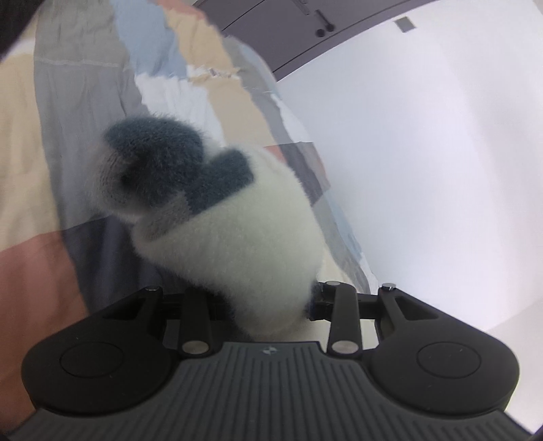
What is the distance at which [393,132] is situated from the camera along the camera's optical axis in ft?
3.74

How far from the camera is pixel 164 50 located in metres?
0.35

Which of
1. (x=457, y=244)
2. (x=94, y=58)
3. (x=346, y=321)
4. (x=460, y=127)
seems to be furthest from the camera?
(x=457, y=244)

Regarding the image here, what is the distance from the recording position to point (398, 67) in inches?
40.72

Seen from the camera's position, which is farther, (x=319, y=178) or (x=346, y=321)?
(x=319, y=178)

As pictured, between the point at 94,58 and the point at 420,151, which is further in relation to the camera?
the point at 420,151

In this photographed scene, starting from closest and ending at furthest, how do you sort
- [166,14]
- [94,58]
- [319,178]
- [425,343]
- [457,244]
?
[425,343] < [94,58] < [166,14] < [319,178] < [457,244]

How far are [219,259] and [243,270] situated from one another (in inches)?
0.40

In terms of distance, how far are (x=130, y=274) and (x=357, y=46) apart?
4.626ft

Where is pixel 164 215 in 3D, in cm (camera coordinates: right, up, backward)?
(-3.8, -0.2, -8.5)

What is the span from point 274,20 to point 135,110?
4.504 feet

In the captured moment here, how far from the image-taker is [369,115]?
116.8 cm

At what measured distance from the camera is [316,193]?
0.74 meters

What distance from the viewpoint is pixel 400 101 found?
1083mm

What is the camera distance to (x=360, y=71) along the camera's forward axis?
43.95 inches

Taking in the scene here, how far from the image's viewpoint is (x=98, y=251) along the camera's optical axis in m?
0.17

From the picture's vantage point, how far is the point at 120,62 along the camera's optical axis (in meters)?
0.25

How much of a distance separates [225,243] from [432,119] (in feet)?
4.47

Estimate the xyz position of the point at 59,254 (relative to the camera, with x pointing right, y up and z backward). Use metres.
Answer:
(-0.151, -0.031, -0.134)

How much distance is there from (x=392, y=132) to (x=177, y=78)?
1119 mm

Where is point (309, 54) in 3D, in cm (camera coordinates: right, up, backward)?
(21.3, 85.3, -118.4)

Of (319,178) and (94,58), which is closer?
(94,58)

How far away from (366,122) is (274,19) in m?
0.82
